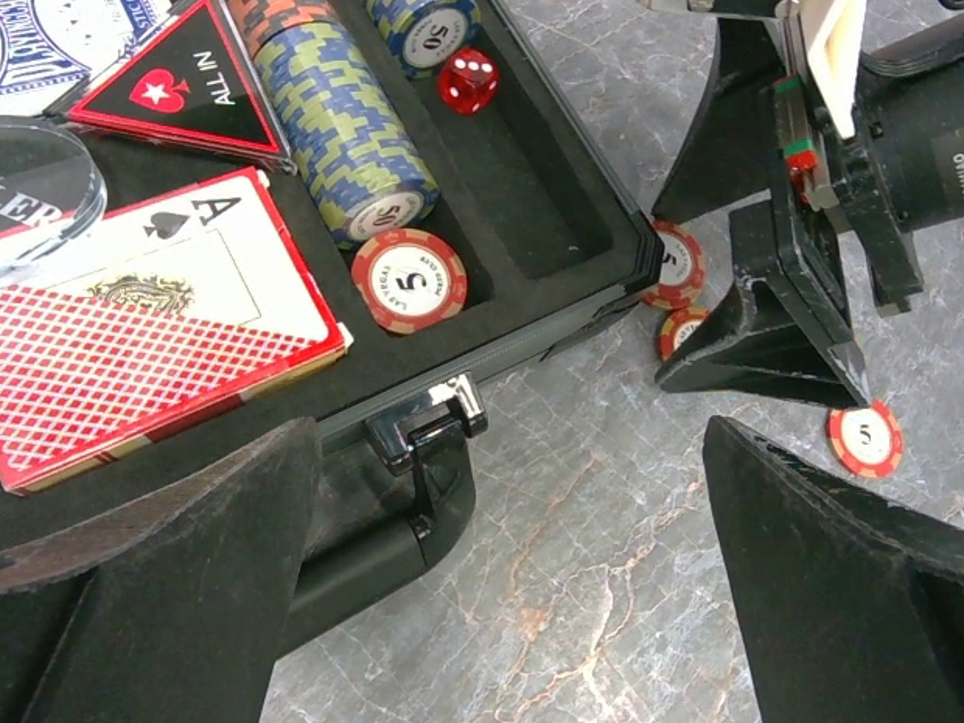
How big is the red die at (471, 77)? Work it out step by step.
Actual size ≈ 2.3 cm
Endpoints: (446, 103), (489, 60)
Size in the image = sqrt((489 - 446)^2 + (103 - 60)^2) = 61 px
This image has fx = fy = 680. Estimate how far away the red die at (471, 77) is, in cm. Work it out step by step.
Depth = focal length * actual size / size in the image = 680 * 2.3 / 61 = 25.6 cm
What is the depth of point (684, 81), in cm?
35.6
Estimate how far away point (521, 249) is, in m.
0.258
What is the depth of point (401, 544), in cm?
22.2
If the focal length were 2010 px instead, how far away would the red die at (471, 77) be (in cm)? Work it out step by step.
Depth = focal length * actual size / size in the image = 2010 * 2.3 / 61 = 75.8 cm
